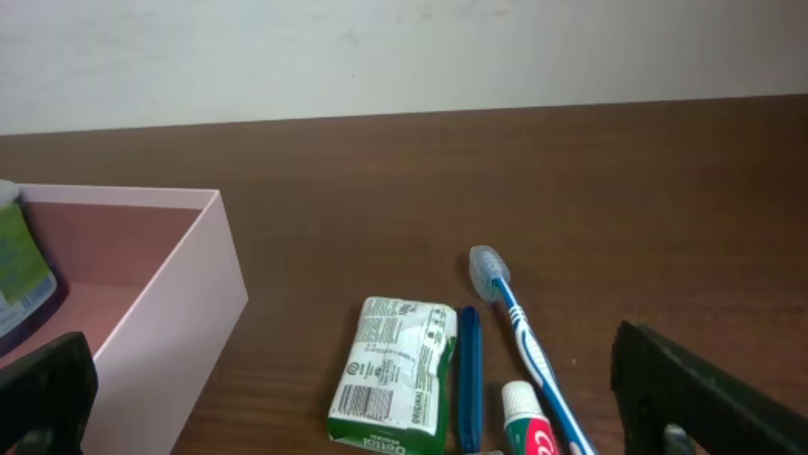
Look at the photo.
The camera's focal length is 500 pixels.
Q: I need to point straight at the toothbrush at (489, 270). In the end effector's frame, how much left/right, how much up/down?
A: right by 100 millimeters / down by 120 millimeters
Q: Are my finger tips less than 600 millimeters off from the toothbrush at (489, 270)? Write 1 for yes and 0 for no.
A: 1
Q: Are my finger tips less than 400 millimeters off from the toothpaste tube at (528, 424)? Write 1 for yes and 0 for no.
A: 1
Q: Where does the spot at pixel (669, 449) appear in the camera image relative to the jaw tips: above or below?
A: below
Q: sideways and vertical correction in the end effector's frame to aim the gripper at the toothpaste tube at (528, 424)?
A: right by 89 millimeters / down by 128 millimeters
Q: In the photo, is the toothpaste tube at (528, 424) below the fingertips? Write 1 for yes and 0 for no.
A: 1
